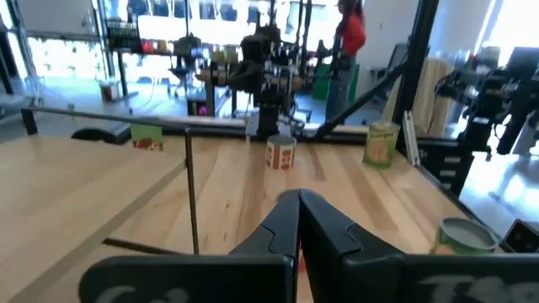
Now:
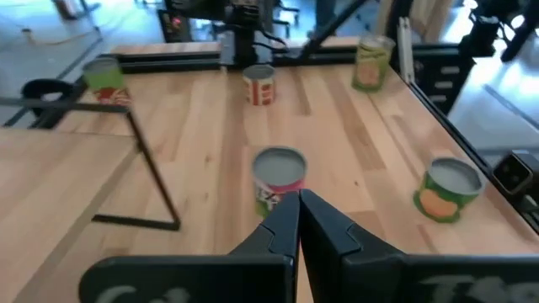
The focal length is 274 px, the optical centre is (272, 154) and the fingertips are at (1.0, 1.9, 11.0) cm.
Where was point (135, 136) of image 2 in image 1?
[184, 154]
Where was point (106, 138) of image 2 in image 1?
[160, 153]
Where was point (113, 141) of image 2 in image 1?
[166, 155]
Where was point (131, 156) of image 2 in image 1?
[177, 171]
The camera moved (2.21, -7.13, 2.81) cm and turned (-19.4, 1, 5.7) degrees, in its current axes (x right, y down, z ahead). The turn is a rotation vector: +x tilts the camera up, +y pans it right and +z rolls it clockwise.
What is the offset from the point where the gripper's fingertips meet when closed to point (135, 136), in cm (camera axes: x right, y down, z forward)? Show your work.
Match in image 1: (184, 154)
Lens distortion: small
Without the rotation = (184, 154) rotated by (19.4, -1, -5.7) degrees = (169, 67)
Disparity in y = 67 − 136 = -69 px
Pixels from centre = 67 − 154 = -87 px
Depth = (focal length × move down − pixels from centre × move ahead) ÷ disparity = (274 × (-7.13) − (-87) × 2.81) ÷ (-69) = (-1953.62 − (-244.47)) ÷ (-69) = -1709.15 ÷ (-69) = 24.8 cm
Right of the camera = (x − centre x) × depth ÷ focal length = (135 − 272) × 24.8 ÷ 274 = -12.4 cm
Down from the camera = (y − centre y) × depth ÷ focal length = (136 − 154) × 24.8 ÷ 274 = -1.6 cm
Offset = (right, down, depth) − fingertips = (-12.4, -1.6, 24.8) − (1.0, 1.9, 11.0) = (-13.4, -3.5, 13.8) cm
Between the fingers? no
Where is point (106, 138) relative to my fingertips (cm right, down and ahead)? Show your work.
Match in image 1: (160, 153)
Lens distortion: small
Without the rotation = (160, 153) rotated by (19.4, -1, -5.7) degrees = (144, 69)
Disparity in y = 69 − 138 = -69 px
Pixels from centre = 69 − 154 = -85 px
Depth = (focal length × move down − pixels from centre × move ahead) ÷ disparity = (274 × (-7.13) − (-85) × 2.81) ÷ (-69) = (-1953.62 − (-238.85)) ÷ (-69) = -1714.77 ÷ (-69) = 24.9 cm
Right of the camera ≈ -15.3 cm
Down from the camera ≈ -1.4 cm
Offset = (right, down, depth) − fingertips = (-15.3, -1.4, 24.9) − (1.0, 1.9, 11.0) = (-16.3, -3.3, 13.9) cm
Between the fingers? no
